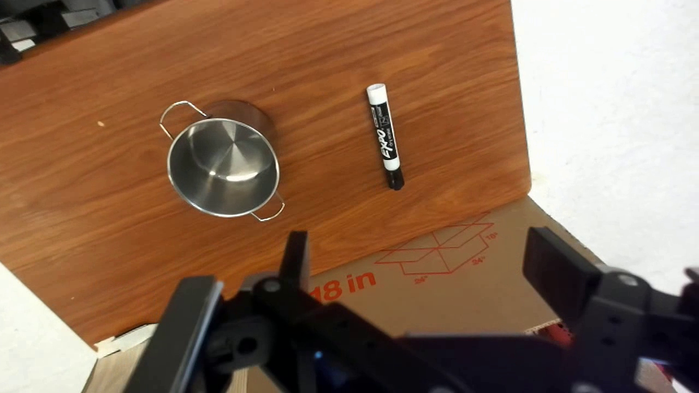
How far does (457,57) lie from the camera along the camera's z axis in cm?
40.4

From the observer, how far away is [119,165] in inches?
16.15

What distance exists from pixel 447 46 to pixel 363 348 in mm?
375

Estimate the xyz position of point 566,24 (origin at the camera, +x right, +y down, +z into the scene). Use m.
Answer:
(0.610, -0.488, 1.128)

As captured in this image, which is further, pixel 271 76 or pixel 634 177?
pixel 634 177

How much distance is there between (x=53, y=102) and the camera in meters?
0.372

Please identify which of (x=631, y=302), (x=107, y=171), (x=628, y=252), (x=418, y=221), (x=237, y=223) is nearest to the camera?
(x=631, y=302)

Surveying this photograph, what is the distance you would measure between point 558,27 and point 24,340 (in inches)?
81.33

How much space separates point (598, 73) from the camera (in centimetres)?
121.3

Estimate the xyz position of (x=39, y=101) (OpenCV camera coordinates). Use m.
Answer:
(-0.286, -0.089, 0.369)

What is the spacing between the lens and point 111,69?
0.365 meters

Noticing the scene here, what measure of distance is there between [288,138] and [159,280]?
0.795 feet

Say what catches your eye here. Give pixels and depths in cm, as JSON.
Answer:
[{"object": "pot", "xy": [226, 168], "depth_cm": 42.6}, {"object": "marker", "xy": [385, 130], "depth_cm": 41.5}]

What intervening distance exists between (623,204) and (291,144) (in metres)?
1.512

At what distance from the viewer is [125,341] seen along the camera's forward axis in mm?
519

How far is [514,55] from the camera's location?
41.1cm

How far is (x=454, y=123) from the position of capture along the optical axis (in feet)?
1.442

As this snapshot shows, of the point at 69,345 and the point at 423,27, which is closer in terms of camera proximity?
the point at 423,27
